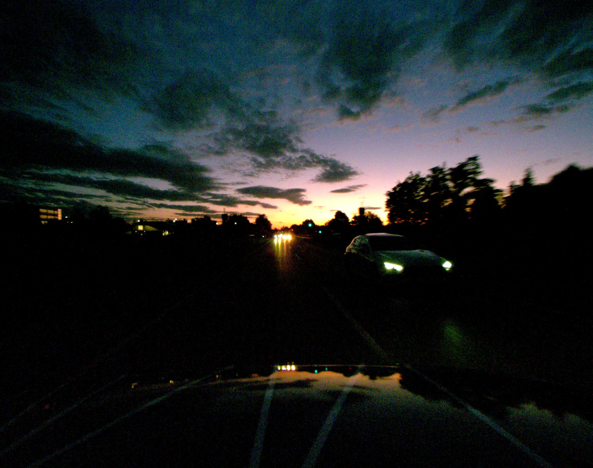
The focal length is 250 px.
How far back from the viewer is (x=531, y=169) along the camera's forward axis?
102 feet

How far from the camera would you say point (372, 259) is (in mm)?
8034

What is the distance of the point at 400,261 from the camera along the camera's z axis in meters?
7.81

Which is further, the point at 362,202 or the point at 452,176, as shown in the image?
the point at 452,176

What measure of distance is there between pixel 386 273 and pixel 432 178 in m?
30.9

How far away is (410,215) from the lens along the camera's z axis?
4091cm

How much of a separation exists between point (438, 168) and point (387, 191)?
10.7 metres

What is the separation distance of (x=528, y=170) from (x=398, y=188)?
1446cm

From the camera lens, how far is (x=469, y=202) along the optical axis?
36.2 m

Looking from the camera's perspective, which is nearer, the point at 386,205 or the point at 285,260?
the point at 285,260

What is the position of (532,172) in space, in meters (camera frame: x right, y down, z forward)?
(26.87, -6.99, 31.35)

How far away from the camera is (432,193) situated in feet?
114

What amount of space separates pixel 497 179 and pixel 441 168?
568 centimetres

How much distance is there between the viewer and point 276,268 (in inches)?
477

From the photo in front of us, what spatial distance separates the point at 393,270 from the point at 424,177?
36909mm

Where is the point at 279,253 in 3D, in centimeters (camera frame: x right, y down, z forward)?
(-140, 164, 2052)

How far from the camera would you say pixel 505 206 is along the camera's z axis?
26102 mm

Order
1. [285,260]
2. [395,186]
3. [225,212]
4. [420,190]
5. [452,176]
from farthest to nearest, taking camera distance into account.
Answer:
[395,186], [420,190], [452,176], [225,212], [285,260]

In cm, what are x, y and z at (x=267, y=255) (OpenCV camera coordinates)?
(-234, 168, 1960)

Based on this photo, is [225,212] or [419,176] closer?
[225,212]

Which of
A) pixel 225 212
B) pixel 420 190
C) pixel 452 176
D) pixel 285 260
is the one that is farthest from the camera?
pixel 420 190

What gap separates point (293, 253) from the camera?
20.6 meters

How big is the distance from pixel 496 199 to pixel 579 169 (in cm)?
778
